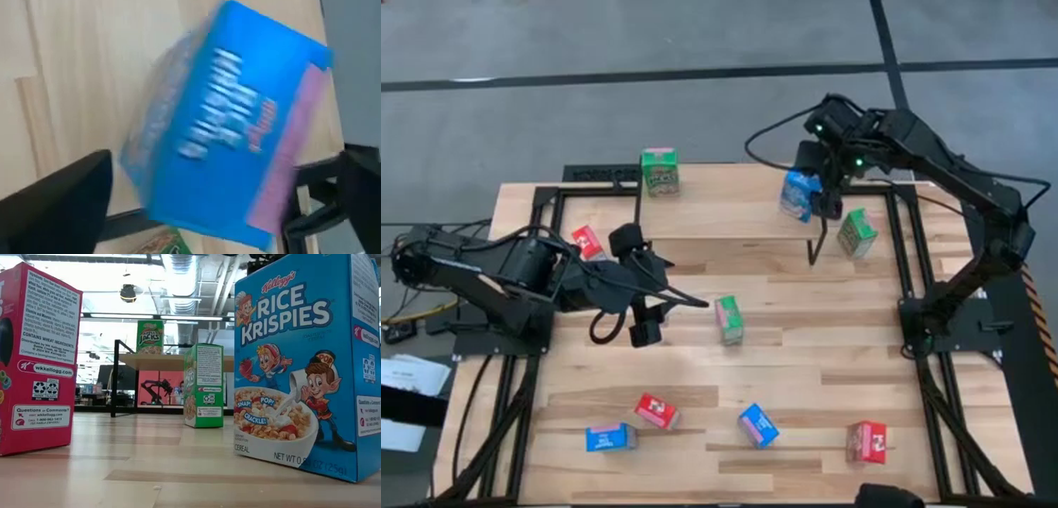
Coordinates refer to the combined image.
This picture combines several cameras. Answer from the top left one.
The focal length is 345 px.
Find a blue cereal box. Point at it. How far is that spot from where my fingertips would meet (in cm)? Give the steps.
Where the fingertips would meet: at (229, 166), depth: about 10.9 cm
Blue cereal box: at (217, 144), depth: about 9.8 cm
Ahead = object depth - fingertip depth = 9.8 - 10.9 = -1.1 cm
Right of the fingertips: about -0.4 cm
Down from the fingertips: about -0.8 cm
Distance = sqrt(ahead^2 + right^2 + down^2) = sqrt((-1.1)^2 + (-0.4)^2 + (-0.8)^2) = 1.4 cm
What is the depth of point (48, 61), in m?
0.203
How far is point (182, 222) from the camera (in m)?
0.097
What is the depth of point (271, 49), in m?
0.106
